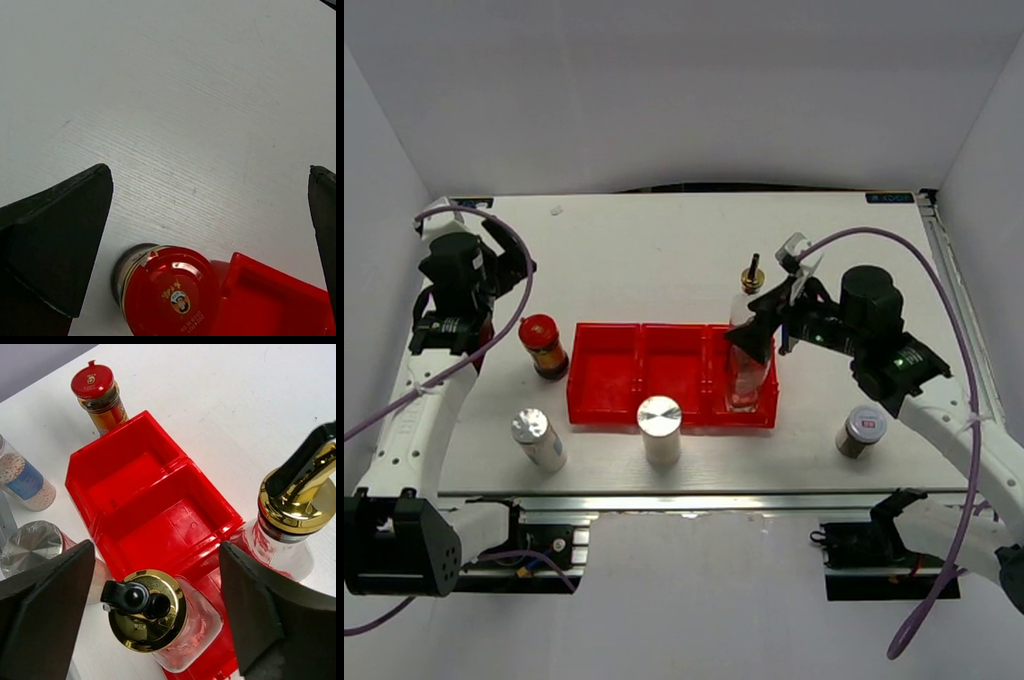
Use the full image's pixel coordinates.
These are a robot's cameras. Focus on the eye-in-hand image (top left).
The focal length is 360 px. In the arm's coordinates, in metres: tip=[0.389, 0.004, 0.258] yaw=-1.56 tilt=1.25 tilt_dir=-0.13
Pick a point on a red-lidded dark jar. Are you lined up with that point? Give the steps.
Red-lidded dark jar: pixel (165, 292)
Where the gripper would land if it went straight down: (123, 221)
Gap right in the image ~ 0.012 m
Gap up in the image ~ -0.056 m
Image right, in the arm's axes = (cos(yaw), sin(yaw)) = (cos(-1.56), sin(-1.56)) = (0.011, -1.000)
Image up, in the arm's axes = (-sin(yaw), cos(yaw)) = (1.000, 0.011)
Move = gap right * image right + gap up * image up = 0.012 * (0.011, -1.000) + (-0.056) * (1.000, 0.011) = (-0.056, -0.013) m
Goal = tip + move = (0.389, 0.004) + (-0.056, -0.013) = (0.333, -0.009) m
Distance to move = sqrt((-0.056)**2 + (-0.013)**2) = 0.057 m
Lined up (within 0.02 m)? 0.057 >= 0.02, so no
